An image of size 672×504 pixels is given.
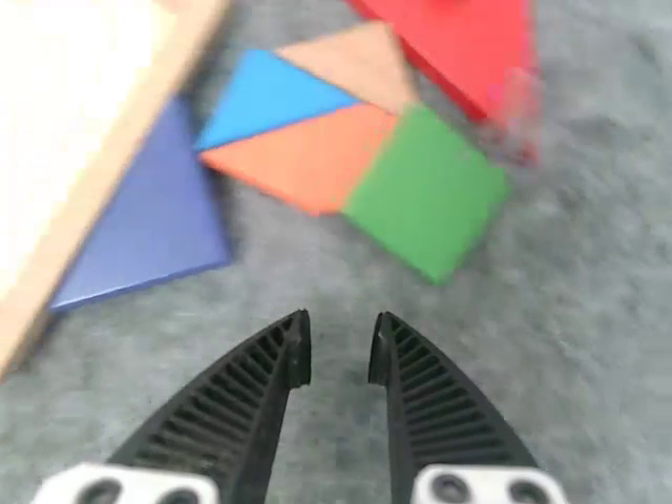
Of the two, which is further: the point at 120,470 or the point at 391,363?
the point at 391,363

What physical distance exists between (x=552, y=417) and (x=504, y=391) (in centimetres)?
1.7

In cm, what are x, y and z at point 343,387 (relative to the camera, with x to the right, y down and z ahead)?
(-0.1, 3.9, 13.6)

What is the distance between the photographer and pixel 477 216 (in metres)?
0.130

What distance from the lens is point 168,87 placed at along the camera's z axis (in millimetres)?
128

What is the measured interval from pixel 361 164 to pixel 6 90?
0.314 feet

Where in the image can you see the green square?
[426,190]

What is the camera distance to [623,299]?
147 mm

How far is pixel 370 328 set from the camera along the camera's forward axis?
0.138 meters

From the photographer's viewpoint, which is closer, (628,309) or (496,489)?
(496,489)

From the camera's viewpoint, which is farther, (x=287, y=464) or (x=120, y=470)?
(x=287, y=464)

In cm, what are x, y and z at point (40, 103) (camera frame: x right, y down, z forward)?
(-8.1, -3.9, 12.5)

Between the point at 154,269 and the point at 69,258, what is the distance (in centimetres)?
2.1

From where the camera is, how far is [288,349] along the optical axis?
110 mm

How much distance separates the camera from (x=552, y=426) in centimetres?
14.1

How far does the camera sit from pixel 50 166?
124 mm

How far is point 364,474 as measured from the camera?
134 millimetres

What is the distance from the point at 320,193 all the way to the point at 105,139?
5.8cm
